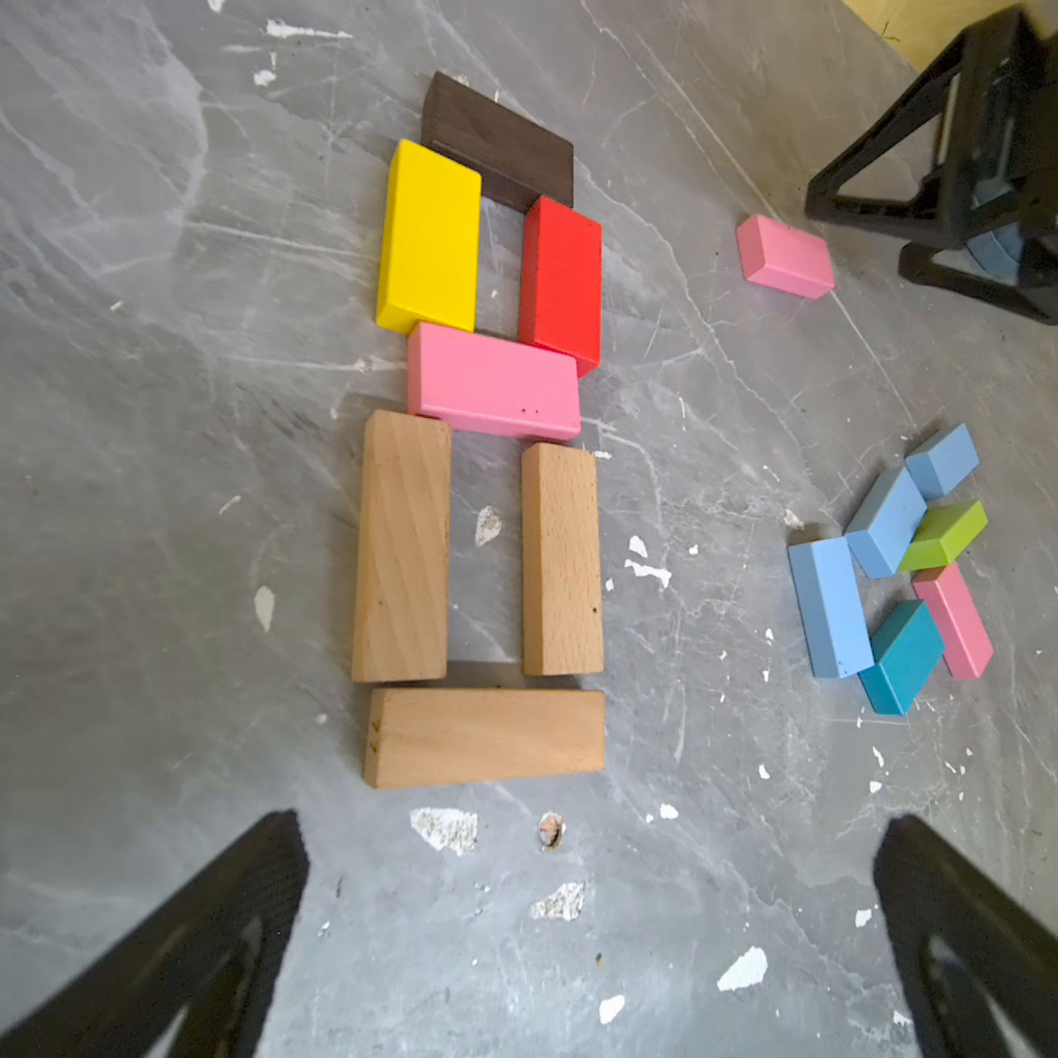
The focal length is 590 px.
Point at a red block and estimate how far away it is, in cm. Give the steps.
Position in the image: (561, 236)
Endpoints: (559, 351), (561, 204)
Apparent size = sqrt((561 - 559)^2 + (351 - 204)^2) = 147 px
Actual size: about 5.8 cm
Depth = focal length * actual size / apparent size = 590 * 5.8 / 147 = 23.3 cm
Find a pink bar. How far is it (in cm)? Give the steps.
Position in the image: (484, 383)
Endpoints: (408, 368), (579, 406)
Apparent size = sqrt((579 - 408)^2 + (406 - 368)^2) = 175 px
Actual size: about 6.1 cm
Depth = focal length * actual size / apparent size = 590 * 6.1 / 175 = 20.6 cm
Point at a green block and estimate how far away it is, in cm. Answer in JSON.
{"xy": [955, 523], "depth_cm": 32.7}
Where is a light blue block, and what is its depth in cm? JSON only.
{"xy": [825, 582], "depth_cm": 27.8}
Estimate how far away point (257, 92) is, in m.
0.19
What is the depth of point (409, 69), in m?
0.23
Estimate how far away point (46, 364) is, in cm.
14.9
